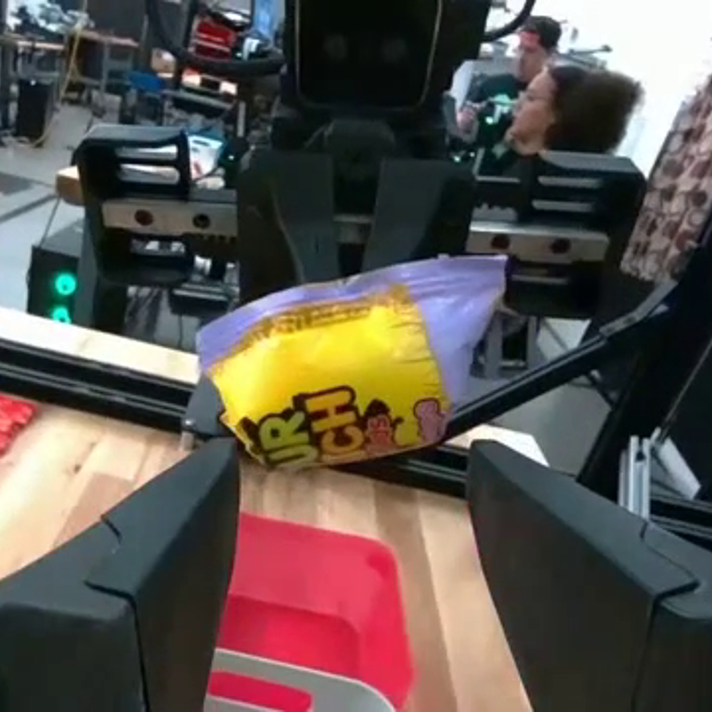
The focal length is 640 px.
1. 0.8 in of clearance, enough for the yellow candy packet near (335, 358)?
no
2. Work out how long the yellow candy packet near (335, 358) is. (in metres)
0.056 m
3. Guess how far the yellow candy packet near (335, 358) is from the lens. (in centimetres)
13.1 cm
